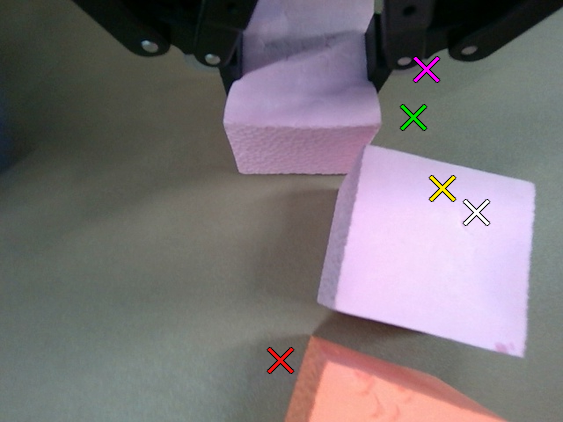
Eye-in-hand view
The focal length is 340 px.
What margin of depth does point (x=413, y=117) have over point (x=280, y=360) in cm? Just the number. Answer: 3
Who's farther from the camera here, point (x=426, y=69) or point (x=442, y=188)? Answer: point (x=426, y=69)
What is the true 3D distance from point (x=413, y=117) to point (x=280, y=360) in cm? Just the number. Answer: 15
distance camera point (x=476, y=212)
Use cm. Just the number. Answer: 12
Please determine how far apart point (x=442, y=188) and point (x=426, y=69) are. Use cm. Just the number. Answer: 11
